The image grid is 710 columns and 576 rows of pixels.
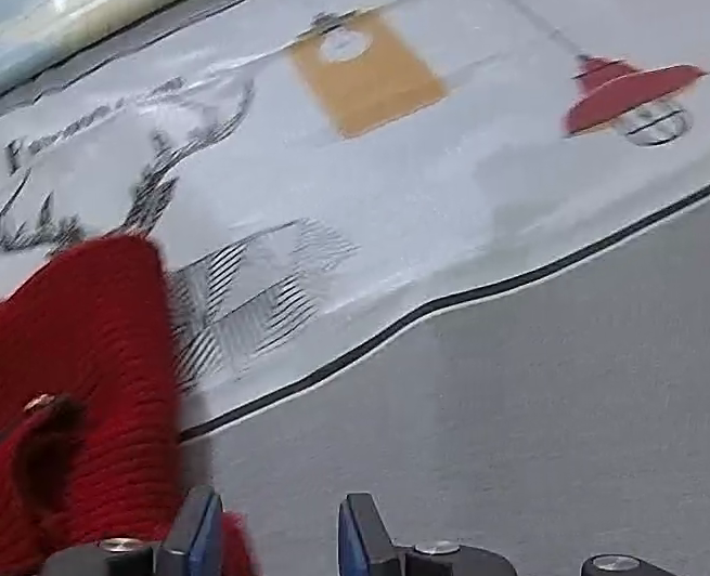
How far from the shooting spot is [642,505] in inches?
9.03

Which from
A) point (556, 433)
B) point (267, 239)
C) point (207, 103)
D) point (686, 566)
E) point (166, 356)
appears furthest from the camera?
point (207, 103)

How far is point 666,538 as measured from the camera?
22.0cm

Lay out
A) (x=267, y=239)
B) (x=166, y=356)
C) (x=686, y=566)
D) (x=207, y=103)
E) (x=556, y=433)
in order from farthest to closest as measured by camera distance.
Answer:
(x=207, y=103)
(x=267, y=239)
(x=166, y=356)
(x=556, y=433)
(x=686, y=566)

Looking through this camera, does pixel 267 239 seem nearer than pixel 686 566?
No

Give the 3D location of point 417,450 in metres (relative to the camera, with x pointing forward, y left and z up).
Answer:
(0.263, -0.021, -0.053)

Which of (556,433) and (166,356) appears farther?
(166,356)

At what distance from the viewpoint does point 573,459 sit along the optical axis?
0.807ft

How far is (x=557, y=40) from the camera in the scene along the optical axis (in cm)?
39.2

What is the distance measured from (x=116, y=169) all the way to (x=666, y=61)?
288 millimetres

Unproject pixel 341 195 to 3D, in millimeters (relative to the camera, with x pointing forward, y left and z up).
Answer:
(357, 6, 41)

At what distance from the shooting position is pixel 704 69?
350 mm

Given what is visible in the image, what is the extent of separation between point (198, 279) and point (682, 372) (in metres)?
0.201

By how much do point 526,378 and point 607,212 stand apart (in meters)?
0.083

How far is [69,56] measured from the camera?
536 mm

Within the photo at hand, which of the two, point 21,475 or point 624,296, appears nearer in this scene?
point 21,475

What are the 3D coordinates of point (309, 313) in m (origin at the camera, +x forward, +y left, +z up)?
(0.314, 0.018, -0.010)

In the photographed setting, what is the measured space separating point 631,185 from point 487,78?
10.4cm

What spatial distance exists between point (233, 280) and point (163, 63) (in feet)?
0.697

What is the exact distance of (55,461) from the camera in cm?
22.9

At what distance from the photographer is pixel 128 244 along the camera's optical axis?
1.057ft

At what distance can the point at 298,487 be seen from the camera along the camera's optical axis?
0.265m

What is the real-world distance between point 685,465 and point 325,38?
31.7 centimetres
